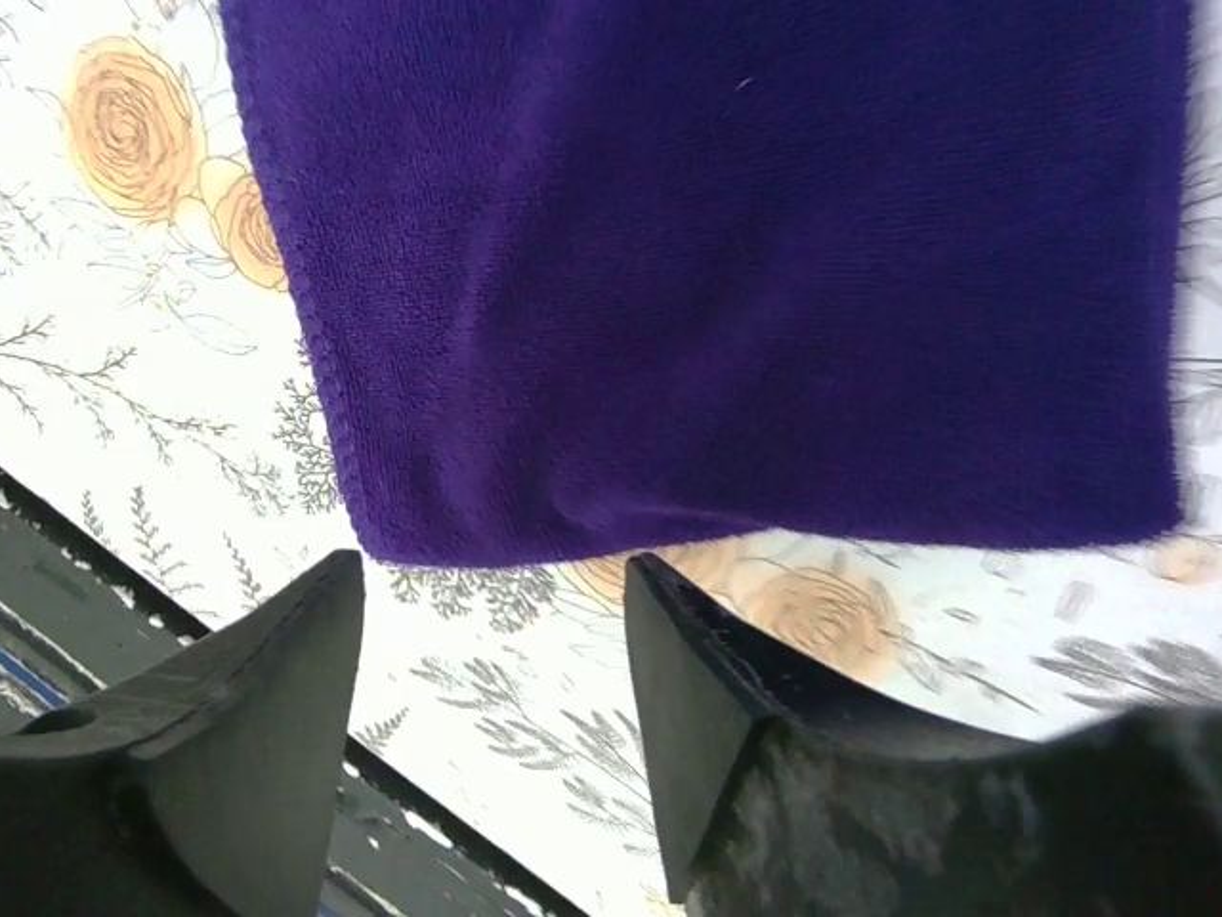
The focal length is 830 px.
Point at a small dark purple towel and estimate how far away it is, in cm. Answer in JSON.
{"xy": [728, 253], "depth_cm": 14.8}
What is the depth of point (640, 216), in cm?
14.9
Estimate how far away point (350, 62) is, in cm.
15.4
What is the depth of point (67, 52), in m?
0.185
